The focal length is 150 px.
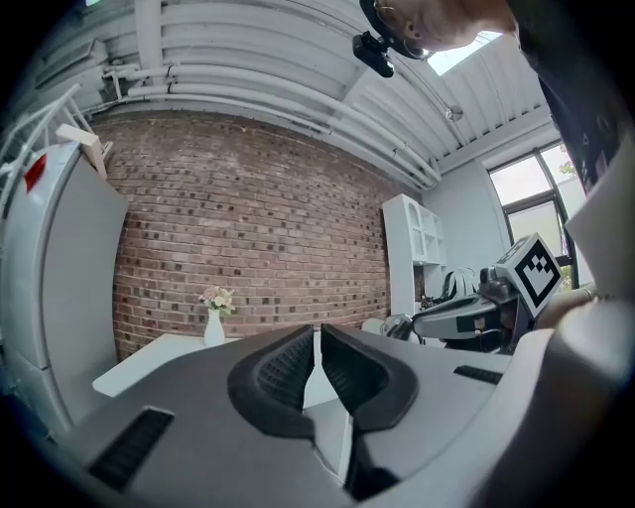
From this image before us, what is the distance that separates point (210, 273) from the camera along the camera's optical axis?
82.4 cm

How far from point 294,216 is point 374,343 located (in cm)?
115.8

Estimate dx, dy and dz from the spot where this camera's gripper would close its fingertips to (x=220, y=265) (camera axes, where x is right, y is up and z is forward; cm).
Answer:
(-61.7, -3.4, 75.0)

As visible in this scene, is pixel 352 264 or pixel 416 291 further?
pixel 416 291

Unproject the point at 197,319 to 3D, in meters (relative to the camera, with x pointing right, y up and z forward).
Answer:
(-0.727, -0.420, 0.734)

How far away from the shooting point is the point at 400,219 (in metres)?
1.393

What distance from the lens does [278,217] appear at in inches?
43.18

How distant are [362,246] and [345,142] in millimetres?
1235

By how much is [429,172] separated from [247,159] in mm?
2442

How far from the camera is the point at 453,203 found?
1.842 m

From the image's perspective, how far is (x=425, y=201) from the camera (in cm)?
229.1

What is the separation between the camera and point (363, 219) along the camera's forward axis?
1.511m

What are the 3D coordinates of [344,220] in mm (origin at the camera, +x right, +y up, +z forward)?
(267, 294, 1388)

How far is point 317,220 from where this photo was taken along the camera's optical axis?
4.107 ft

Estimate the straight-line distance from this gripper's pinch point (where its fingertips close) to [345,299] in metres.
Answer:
1.205

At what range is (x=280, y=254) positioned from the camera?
3.461 feet

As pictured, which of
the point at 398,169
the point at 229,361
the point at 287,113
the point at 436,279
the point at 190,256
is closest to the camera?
the point at 229,361

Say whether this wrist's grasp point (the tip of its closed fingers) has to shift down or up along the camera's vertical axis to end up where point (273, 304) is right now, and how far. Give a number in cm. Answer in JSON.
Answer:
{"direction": "down", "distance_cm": 30.3}

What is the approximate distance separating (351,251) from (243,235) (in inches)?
36.16

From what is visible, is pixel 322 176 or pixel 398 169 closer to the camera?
pixel 322 176

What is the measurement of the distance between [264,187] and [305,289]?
2.786 ft

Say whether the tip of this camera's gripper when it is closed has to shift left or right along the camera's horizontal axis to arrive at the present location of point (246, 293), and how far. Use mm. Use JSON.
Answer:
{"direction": "left", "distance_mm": 461}

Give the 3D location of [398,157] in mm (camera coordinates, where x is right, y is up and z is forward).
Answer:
(1066, 1234, 1626)

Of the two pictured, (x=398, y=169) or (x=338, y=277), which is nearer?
(x=338, y=277)

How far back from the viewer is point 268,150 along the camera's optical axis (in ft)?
3.797

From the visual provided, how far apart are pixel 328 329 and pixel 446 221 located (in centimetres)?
282.0

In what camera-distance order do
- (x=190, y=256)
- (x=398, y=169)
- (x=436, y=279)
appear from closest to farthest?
(x=190, y=256) < (x=436, y=279) < (x=398, y=169)
